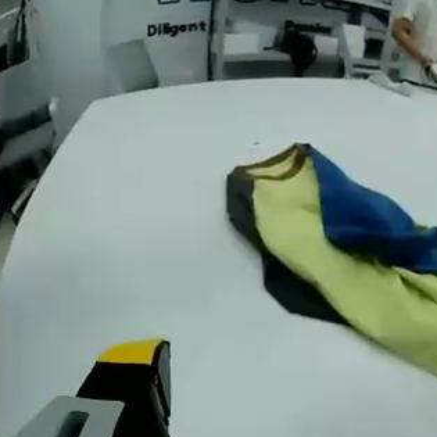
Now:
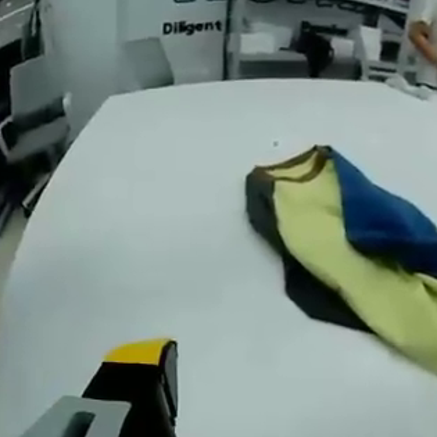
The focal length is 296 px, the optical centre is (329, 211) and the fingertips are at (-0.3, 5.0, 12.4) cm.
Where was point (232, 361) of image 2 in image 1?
[217, 358]
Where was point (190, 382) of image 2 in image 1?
[184, 385]
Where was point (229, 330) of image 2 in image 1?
[213, 328]
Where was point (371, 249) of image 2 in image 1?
[348, 244]
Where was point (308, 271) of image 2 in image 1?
[287, 267]
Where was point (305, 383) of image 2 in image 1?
[286, 377]
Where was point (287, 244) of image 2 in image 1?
[266, 242]
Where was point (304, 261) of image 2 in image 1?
[283, 258]
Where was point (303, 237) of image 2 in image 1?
[282, 235]
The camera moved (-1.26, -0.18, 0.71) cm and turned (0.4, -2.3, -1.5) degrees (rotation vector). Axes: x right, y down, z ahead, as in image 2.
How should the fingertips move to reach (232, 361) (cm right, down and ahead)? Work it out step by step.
Match in image 1: (217, 358)
Lens distortion: too large to triangulate
Depth by eye ≈ 22.6 cm
Right of the camera ≈ -8.6 cm
Down from the camera ≈ 13.2 cm
Offset = (right, down, depth) - fingertips = (-8.6, 13.2, 22.6) - (-0.3, 5.0, 12.4) = (-8.3, 8.2, 10.2) cm
If I closed now, would that point be between the fingertips? no
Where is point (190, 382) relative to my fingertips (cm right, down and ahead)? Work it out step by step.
Match in image 1: (184, 385)
Lens distortion: too large to triangulate
Depth by eye ≈ 20.1 cm
Right of the camera ≈ -11.9 cm
Down from the camera ≈ 14.6 cm
Offset = (right, down, depth) - fingertips = (-11.9, 14.6, 20.1) - (-0.3, 5.0, 12.4) = (-11.6, 9.6, 7.7) cm
If I closed now, would that point be between the fingertips? no
